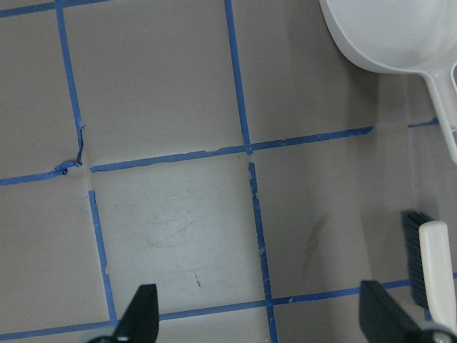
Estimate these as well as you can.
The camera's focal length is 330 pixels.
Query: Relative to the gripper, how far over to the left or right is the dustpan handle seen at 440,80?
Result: 247 mm right
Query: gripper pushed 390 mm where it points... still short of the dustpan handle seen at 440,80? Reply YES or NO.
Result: NO
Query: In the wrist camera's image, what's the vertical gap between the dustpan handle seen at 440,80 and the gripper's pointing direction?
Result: 143 mm up
